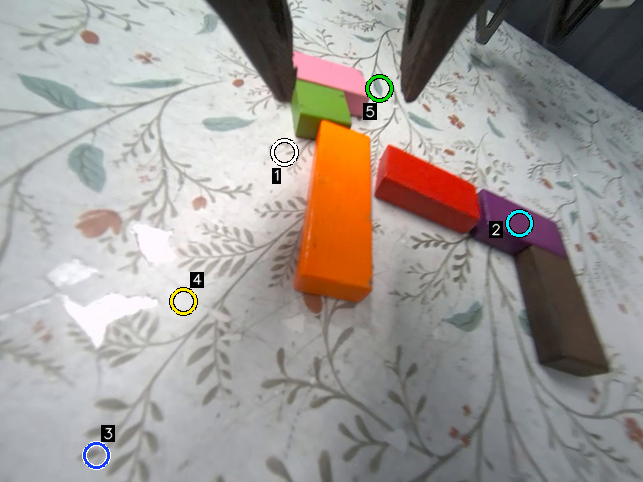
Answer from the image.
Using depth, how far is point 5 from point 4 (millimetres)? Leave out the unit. 206
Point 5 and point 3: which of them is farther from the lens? point 5
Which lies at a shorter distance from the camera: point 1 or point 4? point 4
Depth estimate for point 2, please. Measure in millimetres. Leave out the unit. 158
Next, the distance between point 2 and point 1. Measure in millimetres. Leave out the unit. 146
